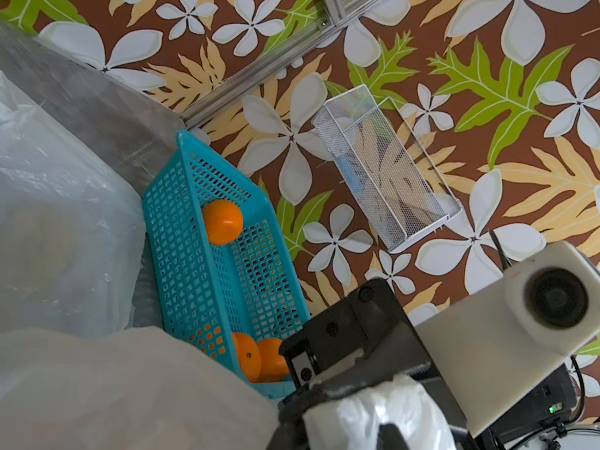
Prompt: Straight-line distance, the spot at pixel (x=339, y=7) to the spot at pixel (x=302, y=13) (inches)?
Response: around 2.9 in

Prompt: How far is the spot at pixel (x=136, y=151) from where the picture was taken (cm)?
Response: around 63.5 cm

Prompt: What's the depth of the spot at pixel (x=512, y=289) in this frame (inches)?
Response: around 5.7 in

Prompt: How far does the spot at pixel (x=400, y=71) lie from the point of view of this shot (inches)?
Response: around 30.2 in

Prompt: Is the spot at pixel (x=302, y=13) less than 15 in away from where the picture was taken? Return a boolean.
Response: false

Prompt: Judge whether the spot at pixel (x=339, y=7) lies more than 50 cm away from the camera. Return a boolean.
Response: true

